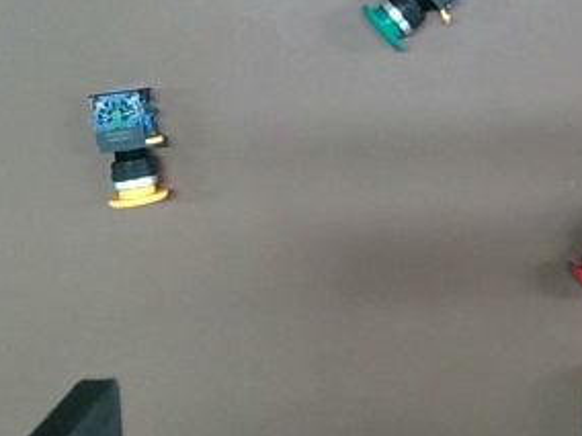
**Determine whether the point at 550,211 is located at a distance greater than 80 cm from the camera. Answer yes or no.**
no

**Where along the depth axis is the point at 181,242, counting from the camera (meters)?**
Its depth is about 0.591 m.

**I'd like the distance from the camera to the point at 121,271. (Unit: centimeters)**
Depth: 60.4 cm.

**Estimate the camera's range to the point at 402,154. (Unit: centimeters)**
I'd say 54.8 cm.

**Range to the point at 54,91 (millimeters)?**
Looks like 575 mm.

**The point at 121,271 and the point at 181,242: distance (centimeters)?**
About 4.9 cm, straight-line.

